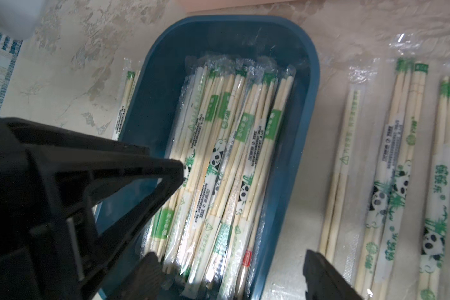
what's the forward distance to the dark teal storage box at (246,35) from the fingertips along the approach axis
Reply in plain English.
Answer: Looking down the gripper's axis, the fingertips are behind the dark teal storage box by 14.7 centimeters.
Before grasping the dark teal storage box, what lateral and vertical alignment move is needed? Reply in plain English.
Answer: To line the gripper up with the dark teal storage box, it should move 1.1 centimeters right and 8.3 centimeters up.
